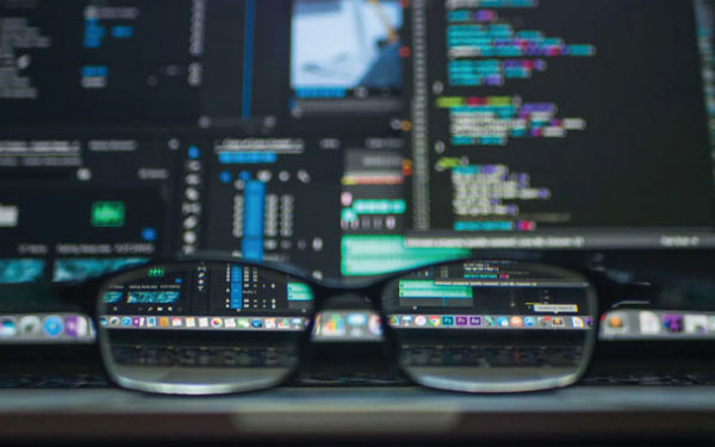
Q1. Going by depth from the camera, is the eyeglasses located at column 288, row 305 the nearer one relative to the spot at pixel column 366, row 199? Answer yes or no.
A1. Yes.

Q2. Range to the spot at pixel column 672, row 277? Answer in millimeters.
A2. 144 mm.

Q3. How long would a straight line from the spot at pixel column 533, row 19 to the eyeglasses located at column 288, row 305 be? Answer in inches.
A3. 4.6 in.

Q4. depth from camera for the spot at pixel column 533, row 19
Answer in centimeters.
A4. 15.6 cm.

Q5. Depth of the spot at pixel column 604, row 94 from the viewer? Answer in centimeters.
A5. 15.0 cm.

